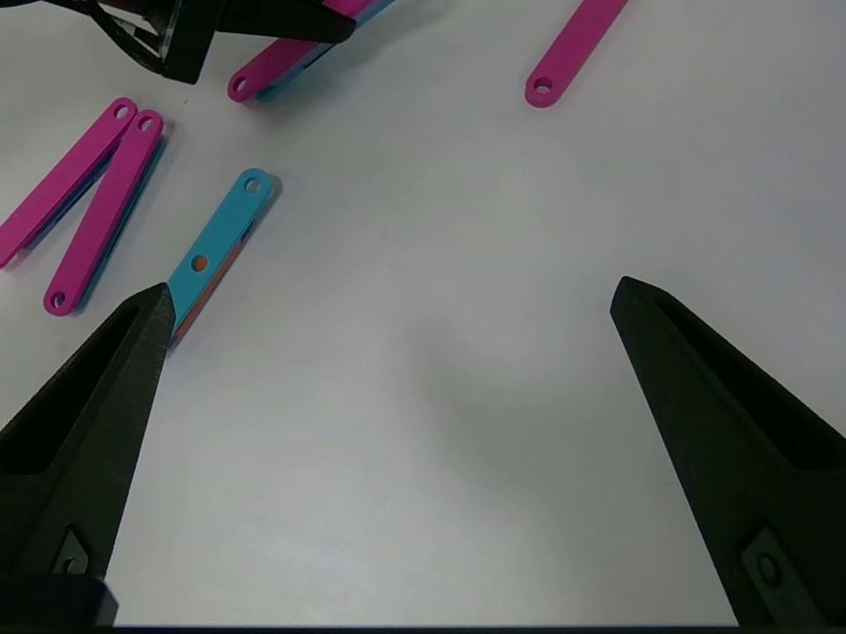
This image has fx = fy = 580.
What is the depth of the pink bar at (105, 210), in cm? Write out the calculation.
Actual span ≈ 12.8 cm
Edge pixels: (55, 314), (154, 112)
Span in the image = √((154 − 55)² + (314 − 112)²) = 225 px
Distance from the camera = focal length × actual span / span in the image = 580 × 12.8 / 225 = 33.0 cm
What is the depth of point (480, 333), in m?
0.272
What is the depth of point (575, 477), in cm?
24.8
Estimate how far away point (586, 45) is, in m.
0.289
